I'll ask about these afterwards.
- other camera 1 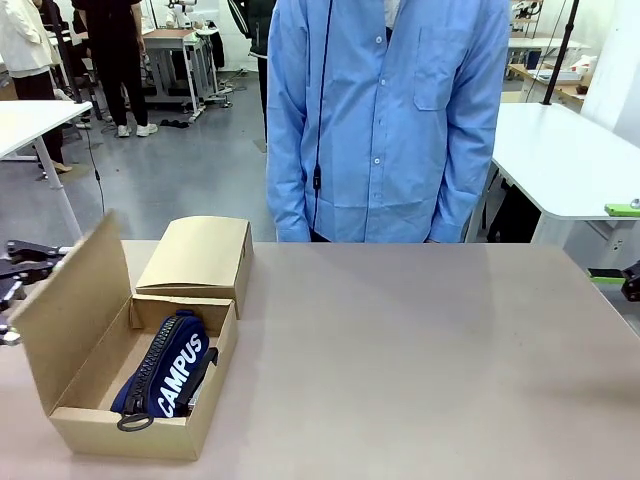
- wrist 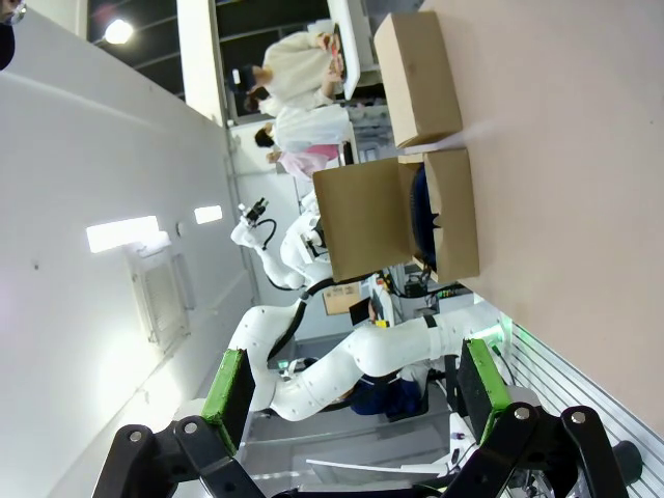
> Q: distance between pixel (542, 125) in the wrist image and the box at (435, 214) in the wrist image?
about 30 centimetres
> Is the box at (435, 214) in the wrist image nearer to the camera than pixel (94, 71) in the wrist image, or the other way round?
the box at (435, 214) in the wrist image
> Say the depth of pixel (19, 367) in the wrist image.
about 121 centimetres
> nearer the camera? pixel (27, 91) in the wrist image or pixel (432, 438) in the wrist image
pixel (27, 91) in the wrist image
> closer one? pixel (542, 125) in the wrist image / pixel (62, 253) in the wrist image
pixel (542, 125) in the wrist image
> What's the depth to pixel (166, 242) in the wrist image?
about 300 centimetres
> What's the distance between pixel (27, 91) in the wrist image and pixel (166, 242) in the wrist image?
about 178 centimetres
